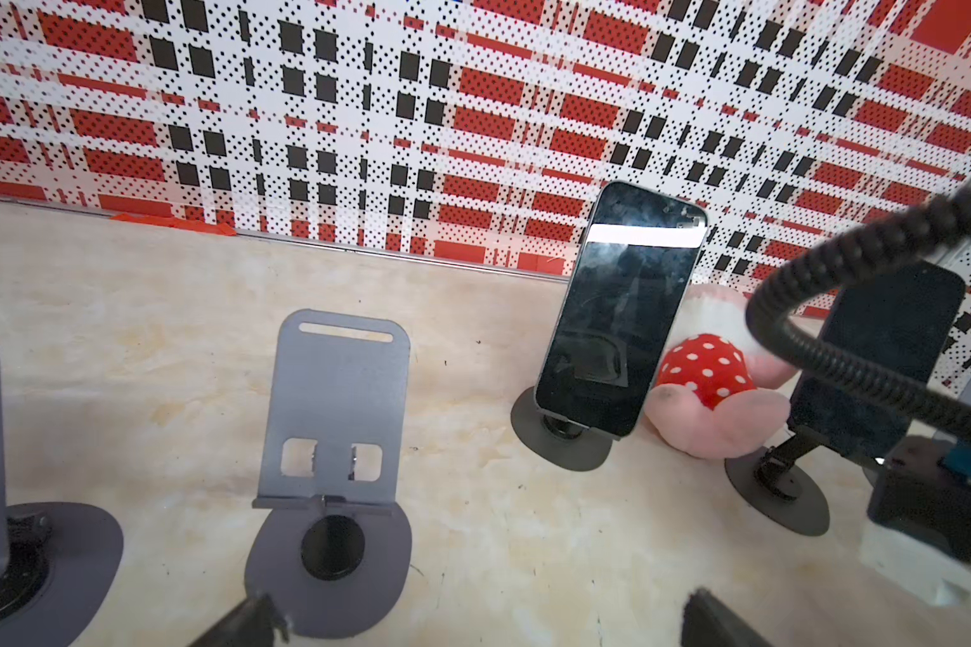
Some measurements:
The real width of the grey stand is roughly 58mm.
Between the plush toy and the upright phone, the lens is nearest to the upright phone.
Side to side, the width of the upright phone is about 69mm.
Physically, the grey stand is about 146mm in length.
